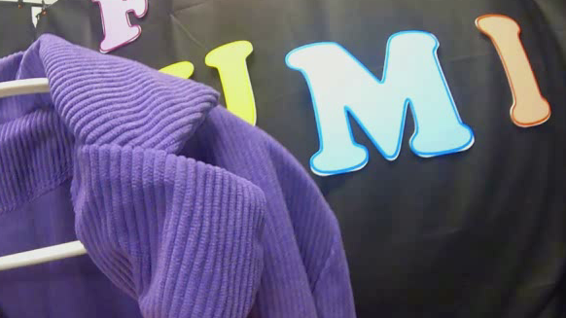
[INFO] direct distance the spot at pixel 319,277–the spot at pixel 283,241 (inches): 1.6
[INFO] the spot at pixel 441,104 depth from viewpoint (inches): 23.8
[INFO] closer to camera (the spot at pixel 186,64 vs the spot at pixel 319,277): spot at pixel 319,277
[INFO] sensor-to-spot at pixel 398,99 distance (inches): 24.8
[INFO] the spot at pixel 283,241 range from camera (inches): 5.1
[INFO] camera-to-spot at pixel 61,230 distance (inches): 4.8
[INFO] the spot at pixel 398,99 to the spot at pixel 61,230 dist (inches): 25.6
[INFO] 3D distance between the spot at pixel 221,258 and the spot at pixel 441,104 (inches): 25.9
